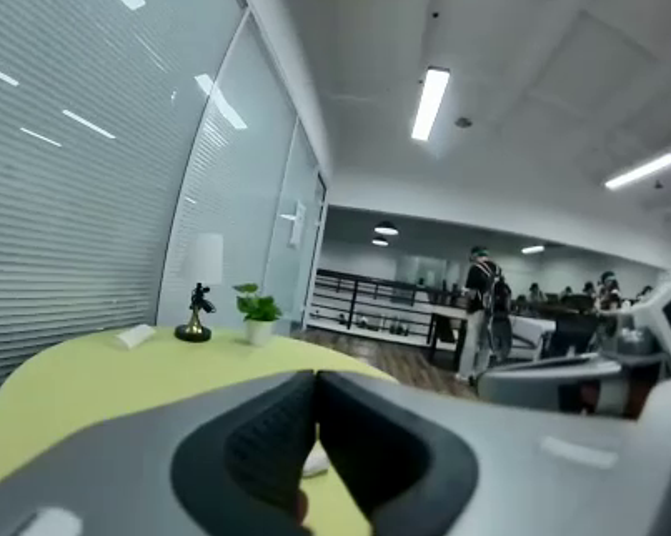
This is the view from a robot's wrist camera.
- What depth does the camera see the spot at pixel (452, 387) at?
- ~2.50 metres
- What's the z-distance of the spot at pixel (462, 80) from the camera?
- ~2.55 metres
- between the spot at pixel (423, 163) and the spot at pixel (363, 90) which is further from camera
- the spot at pixel (423, 163)
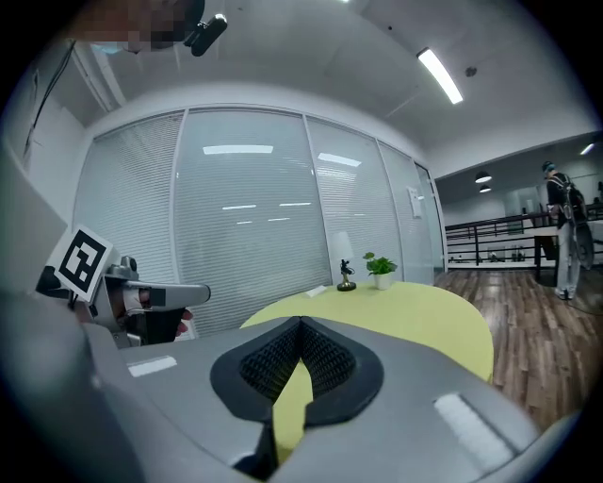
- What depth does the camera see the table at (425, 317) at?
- ~0.37 metres
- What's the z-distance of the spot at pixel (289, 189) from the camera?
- ~1.05 metres
